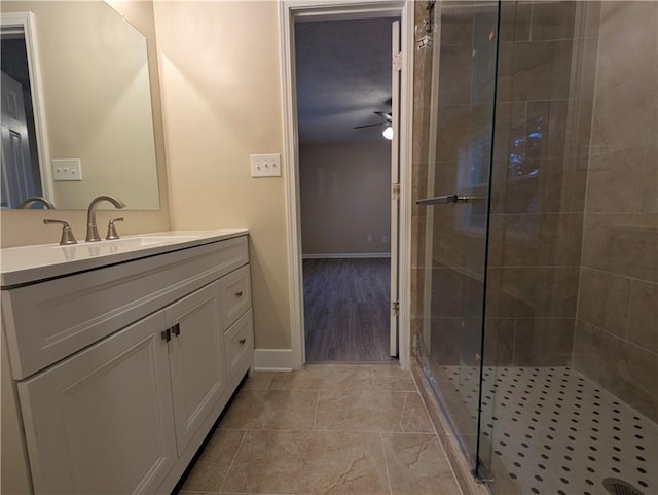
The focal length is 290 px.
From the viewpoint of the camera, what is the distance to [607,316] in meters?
1.43

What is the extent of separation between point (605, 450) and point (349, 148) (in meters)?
5.17

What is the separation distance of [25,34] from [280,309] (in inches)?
60.3

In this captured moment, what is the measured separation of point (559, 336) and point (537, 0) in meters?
1.75

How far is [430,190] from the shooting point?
5.29ft

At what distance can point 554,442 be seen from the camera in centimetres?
112

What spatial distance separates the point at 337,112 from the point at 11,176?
144 inches

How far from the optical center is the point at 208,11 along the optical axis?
1597mm

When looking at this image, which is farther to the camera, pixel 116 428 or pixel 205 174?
pixel 205 174

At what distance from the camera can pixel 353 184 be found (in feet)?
18.3

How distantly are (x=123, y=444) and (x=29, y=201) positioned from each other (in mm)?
890

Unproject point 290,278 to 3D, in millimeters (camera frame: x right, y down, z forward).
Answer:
(-231, 185, 1748)

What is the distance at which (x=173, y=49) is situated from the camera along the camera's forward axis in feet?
5.40

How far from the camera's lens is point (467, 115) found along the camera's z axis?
4.31 ft

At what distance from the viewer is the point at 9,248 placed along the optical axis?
95 cm

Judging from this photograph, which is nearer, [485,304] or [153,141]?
[485,304]

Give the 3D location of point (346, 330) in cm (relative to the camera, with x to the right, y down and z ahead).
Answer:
(14, 66, 233)

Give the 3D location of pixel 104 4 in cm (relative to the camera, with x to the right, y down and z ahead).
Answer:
(-102, -110, 133)

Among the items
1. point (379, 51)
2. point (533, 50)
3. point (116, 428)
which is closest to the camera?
point (116, 428)

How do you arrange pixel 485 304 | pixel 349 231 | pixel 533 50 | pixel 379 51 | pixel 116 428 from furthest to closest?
1. pixel 349 231
2. pixel 379 51
3. pixel 533 50
4. pixel 485 304
5. pixel 116 428

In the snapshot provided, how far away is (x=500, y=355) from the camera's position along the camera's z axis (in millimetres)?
1556

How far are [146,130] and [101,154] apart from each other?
332mm

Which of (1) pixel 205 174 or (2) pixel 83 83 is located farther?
(1) pixel 205 174
